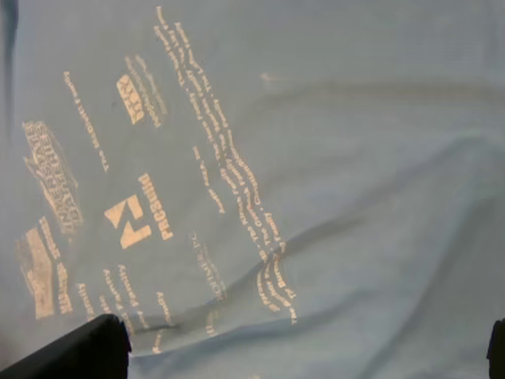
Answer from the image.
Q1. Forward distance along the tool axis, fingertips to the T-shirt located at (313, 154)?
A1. approx. 18.2 cm

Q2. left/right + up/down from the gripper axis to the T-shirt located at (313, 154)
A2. right: 0.2 cm, down: 2.6 cm

